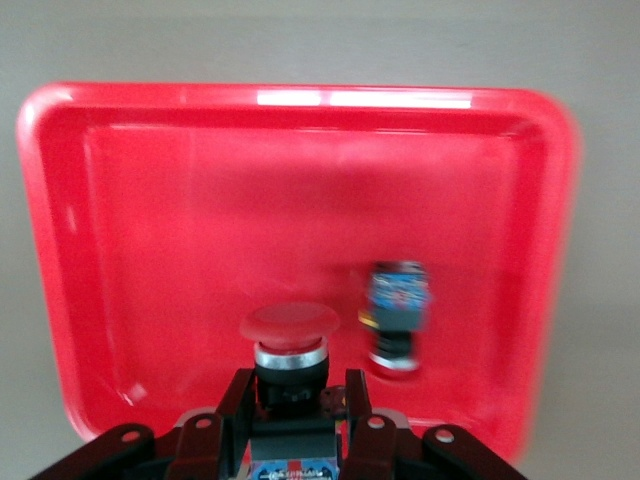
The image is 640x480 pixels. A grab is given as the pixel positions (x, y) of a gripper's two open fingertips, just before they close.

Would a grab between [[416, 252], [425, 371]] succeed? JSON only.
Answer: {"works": true}

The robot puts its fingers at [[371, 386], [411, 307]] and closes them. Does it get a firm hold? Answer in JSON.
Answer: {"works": false, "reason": "finger_hits_object"}

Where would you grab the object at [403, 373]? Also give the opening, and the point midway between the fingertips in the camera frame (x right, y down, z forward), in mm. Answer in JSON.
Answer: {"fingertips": [[344, 313], [431, 320]], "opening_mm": 60, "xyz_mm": [45, 50, 270]}

